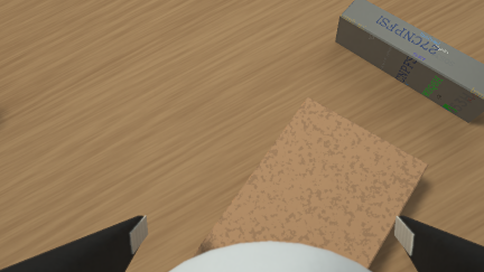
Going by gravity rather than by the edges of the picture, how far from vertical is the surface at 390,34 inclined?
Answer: about 90°
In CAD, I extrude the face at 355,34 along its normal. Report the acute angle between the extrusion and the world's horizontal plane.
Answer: about 0°
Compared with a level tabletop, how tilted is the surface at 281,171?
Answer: about 0°
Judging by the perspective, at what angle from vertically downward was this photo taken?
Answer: about 23°
